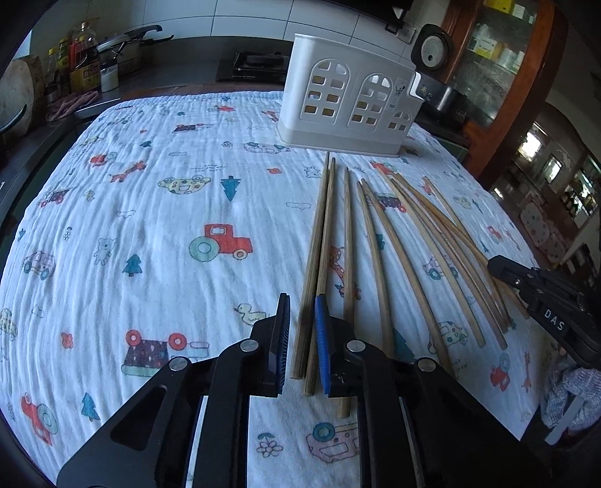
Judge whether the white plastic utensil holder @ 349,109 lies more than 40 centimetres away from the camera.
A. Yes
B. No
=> B.
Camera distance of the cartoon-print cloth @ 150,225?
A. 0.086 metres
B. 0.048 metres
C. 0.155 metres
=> C.
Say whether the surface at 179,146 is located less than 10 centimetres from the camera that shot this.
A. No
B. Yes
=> A.
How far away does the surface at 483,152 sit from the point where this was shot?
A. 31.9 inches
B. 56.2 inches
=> A.
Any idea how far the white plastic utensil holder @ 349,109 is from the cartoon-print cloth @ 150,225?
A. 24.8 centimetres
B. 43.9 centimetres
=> A.
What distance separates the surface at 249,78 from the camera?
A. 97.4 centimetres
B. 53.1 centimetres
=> B.
